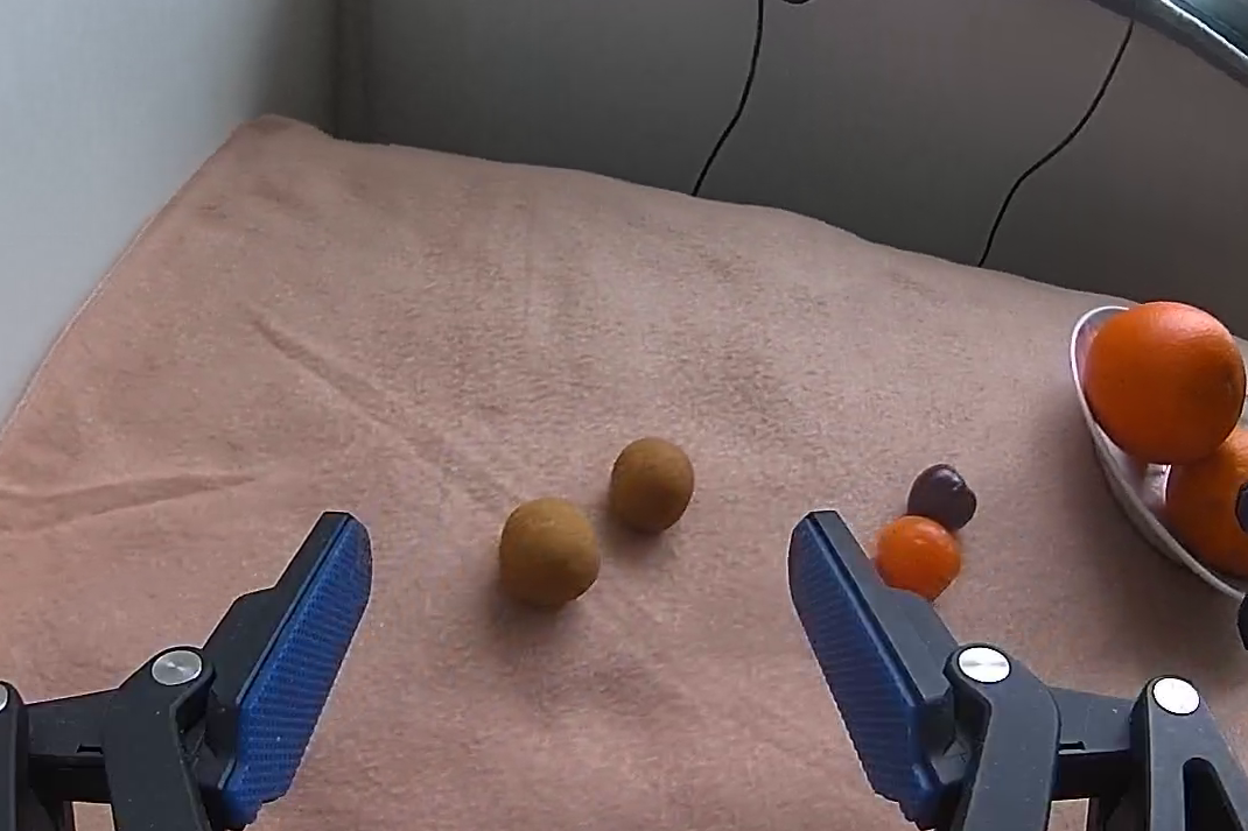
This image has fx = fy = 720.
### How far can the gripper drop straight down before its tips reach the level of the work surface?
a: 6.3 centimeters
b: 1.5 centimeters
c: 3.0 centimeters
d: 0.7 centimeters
a

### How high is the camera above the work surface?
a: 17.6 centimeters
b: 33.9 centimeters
a

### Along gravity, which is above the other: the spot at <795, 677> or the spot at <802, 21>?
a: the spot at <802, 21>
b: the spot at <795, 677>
a

